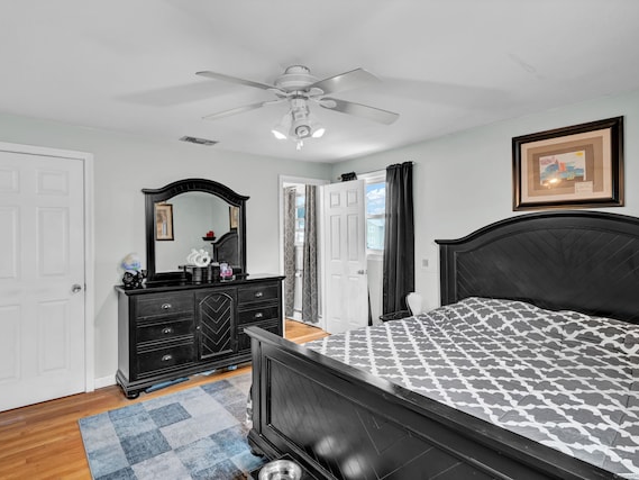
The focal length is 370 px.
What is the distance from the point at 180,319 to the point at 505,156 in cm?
330

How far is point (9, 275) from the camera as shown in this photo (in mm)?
2965

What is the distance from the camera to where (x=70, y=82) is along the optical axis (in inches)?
91.8

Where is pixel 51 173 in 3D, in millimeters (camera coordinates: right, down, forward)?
(-2302, -568, 3133)

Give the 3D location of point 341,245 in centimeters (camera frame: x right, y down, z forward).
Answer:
(28, 7, 472)

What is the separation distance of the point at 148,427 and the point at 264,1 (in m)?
2.77

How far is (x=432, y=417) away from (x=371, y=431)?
394 millimetres

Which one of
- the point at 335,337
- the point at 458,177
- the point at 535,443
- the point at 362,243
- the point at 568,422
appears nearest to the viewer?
the point at 535,443

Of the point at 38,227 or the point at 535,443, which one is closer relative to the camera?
the point at 535,443

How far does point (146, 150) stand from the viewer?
12.0 feet

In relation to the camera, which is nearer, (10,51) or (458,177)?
(10,51)

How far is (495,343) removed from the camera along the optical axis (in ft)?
8.37

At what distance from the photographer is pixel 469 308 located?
3.09m

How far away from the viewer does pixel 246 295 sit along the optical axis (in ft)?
12.6

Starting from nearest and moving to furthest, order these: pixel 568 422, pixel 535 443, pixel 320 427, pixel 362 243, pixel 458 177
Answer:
pixel 535 443 → pixel 568 422 → pixel 320 427 → pixel 458 177 → pixel 362 243

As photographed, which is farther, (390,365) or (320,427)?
(390,365)

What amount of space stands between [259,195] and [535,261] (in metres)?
2.96

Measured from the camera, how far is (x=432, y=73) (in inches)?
90.4

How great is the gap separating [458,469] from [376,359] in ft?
3.45

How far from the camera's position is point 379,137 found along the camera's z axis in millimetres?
3788

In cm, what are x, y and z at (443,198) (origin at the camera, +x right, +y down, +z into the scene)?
(126, -43, 381)

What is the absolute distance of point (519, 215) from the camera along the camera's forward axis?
3.21 meters

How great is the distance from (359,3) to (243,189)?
2984 millimetres
